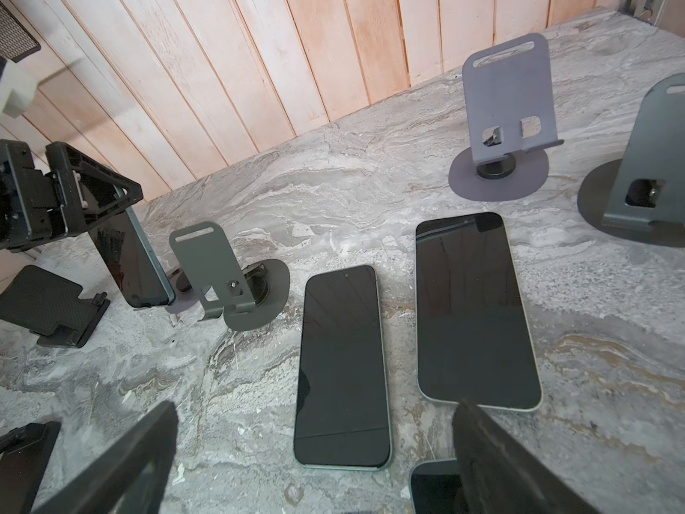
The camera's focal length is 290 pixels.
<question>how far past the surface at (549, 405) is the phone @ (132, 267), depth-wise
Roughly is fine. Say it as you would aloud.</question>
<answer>Four inches</answer>
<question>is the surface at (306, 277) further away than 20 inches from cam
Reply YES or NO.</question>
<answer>NO</answer>
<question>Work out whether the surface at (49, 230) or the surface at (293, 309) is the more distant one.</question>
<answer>The surface at (293, 309)</answer>
